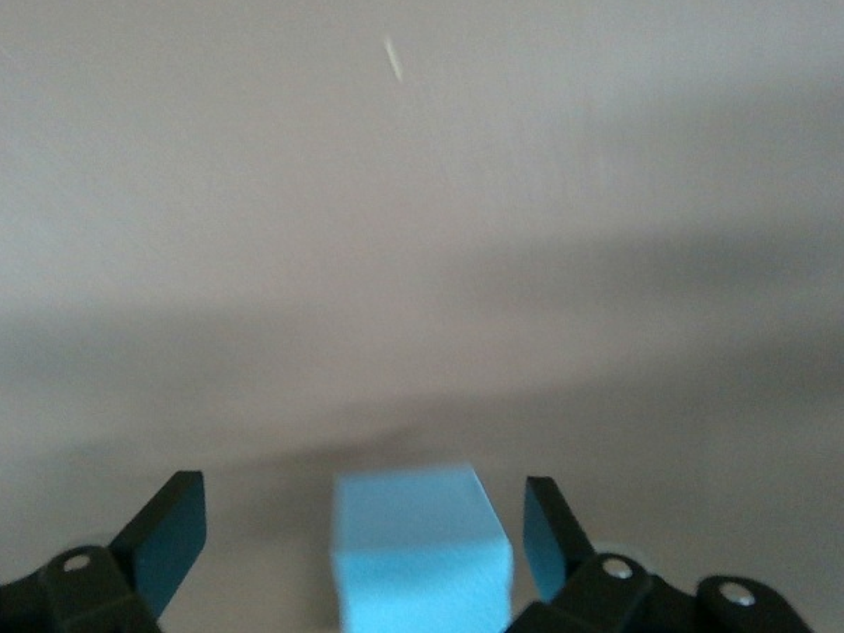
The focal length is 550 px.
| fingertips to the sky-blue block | 26 millimetres |
